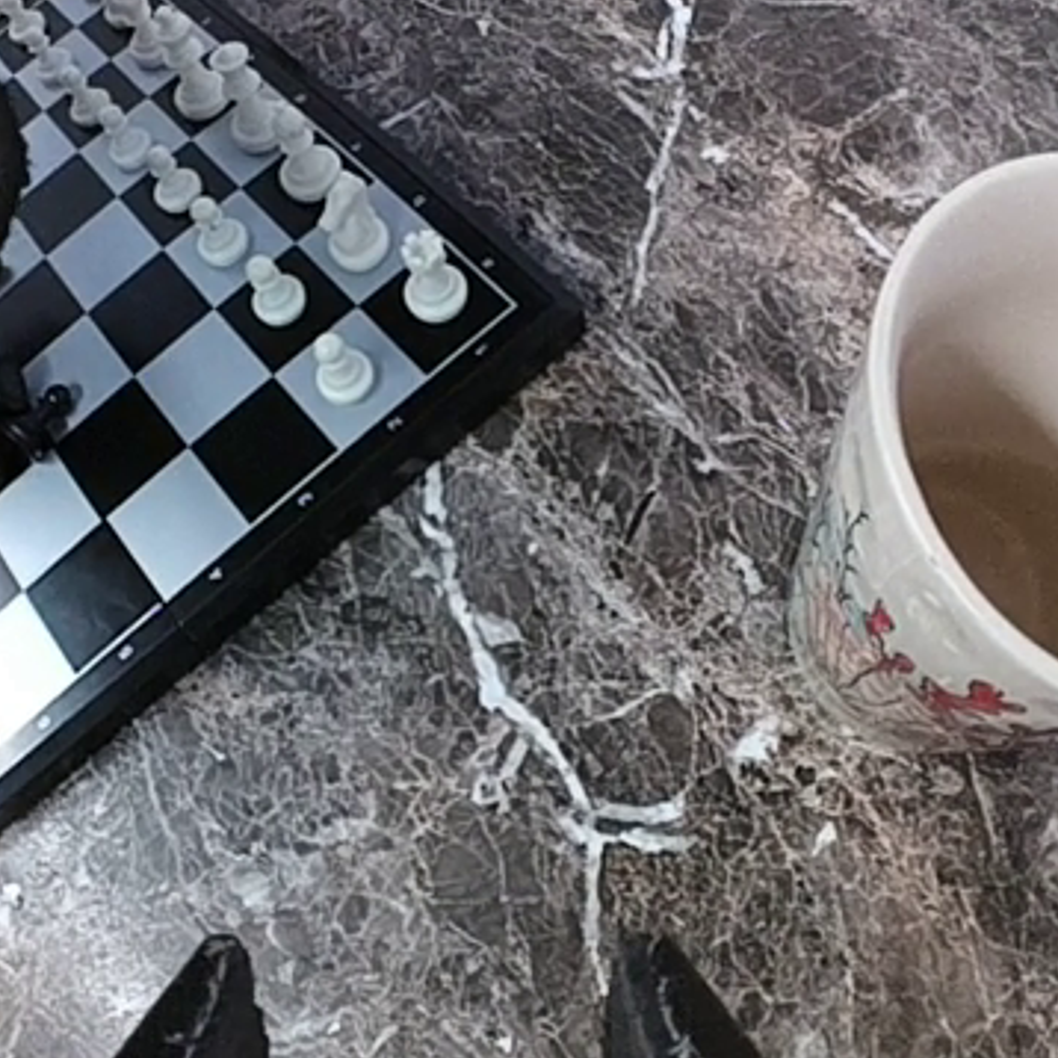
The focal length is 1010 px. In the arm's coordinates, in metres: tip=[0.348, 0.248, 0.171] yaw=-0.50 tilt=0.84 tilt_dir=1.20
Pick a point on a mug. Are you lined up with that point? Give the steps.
Mug: at (935, 645)
Going straight down, the gripper lands at: (526, 908)
Error right in the picture ≈ 0.070 m
Error up in the picture ≈ 0.041 m
Picture right, in the arm's axes = (cos(yaw), sin(yaw)) = (cos(-0.50), sin(-0.50)) = (0.878, -0.479)
Picture up, in the arm's axes = (-sin(yaw), cos(yaw)) = (0.479, 0.878)
Move = error right · picture right + error up · picture up = 0.070 · (0.878, -0.479) + 0.041 · (0.479, 0.878) = (0.081, 0.002) m
Target = tip + move = (0.348, 0.248) + (0.081, 0.002) = (0.429, 0.250) m
Length of the move = √(0.081² + 0.002²) = 0.081 m
Lined up (within 0.02 m)? 0.081 ≥ 0.02, so no
